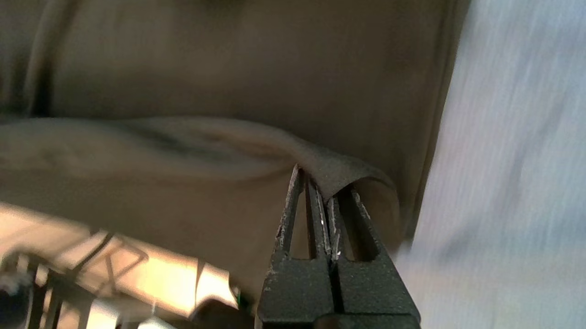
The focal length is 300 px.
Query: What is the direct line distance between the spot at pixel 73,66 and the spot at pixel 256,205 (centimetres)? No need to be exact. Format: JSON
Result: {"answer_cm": 15}
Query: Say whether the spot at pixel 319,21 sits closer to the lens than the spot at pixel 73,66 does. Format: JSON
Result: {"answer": true}
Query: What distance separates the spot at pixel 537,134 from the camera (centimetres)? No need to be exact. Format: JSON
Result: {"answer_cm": 12}
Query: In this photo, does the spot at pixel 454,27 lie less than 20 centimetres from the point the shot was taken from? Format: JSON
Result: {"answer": true}
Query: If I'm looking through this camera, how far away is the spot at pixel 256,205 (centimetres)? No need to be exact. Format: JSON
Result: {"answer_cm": 16}
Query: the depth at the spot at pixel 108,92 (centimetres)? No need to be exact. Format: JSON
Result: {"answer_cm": 18}
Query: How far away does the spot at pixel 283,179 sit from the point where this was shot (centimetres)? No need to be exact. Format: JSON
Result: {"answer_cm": 15}
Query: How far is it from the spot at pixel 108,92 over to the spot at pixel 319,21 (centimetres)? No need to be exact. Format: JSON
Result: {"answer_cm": 14}
